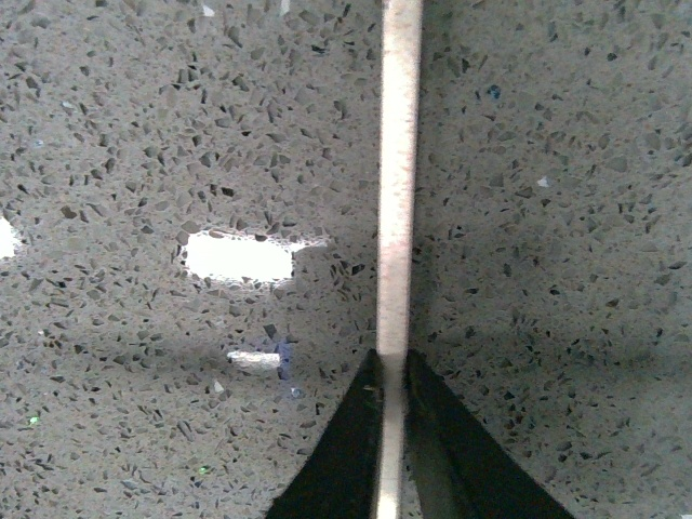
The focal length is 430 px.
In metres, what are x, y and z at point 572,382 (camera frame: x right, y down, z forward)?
(0.053, 0.028, 0.101)

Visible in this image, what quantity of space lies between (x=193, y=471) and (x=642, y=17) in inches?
5.63

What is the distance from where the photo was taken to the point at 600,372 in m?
0.100

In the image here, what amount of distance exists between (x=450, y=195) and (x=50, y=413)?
11.3 centimetres

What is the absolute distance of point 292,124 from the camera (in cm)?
8.8

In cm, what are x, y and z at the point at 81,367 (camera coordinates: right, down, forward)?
(-6.6, 2.6, 10.6)

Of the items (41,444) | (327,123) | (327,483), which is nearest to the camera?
(327,483)

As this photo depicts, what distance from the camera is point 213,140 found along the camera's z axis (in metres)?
0.090

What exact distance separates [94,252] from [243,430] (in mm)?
56

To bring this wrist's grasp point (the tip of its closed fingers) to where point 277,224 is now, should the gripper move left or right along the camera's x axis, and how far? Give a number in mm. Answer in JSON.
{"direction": "left", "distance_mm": 23}

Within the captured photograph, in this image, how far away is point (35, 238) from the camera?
9.8cm

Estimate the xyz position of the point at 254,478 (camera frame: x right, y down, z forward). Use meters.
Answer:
(-0.024, 0.056, 0.112)

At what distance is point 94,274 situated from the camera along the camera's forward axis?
0.326ft

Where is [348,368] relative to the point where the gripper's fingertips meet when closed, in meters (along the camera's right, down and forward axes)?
(-0.007, 0.002, 0.002)

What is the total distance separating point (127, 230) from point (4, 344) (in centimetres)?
4.6

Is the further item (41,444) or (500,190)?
(41,444)

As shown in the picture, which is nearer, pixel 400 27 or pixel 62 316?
pixel 400 27

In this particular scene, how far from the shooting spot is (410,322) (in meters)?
0.098

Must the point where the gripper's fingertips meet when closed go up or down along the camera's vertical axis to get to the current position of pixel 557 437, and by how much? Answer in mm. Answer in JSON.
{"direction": "down", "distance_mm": 20}

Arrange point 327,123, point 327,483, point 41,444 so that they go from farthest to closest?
point 41,444
point 327,123
point 327,483

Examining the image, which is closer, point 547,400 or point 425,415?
point 425,415

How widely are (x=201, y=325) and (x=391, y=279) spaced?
4.7cm

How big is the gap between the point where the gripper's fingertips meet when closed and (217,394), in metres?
0.041

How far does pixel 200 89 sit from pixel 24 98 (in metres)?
0.038

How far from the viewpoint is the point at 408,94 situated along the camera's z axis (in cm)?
8.0

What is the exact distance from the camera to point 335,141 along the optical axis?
8.9cm

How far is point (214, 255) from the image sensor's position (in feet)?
0.317
